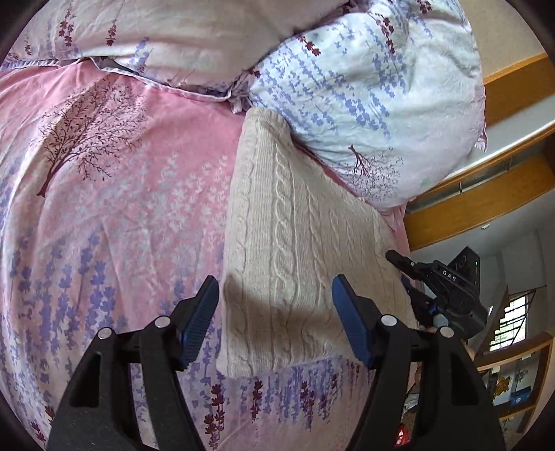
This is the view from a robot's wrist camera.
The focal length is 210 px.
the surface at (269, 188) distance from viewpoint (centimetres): 17
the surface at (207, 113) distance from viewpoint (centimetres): 20
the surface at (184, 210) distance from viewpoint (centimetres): 15
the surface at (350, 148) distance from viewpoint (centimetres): 26
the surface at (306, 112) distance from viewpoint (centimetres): 22
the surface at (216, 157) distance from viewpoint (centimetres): 19
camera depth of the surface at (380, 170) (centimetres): 29
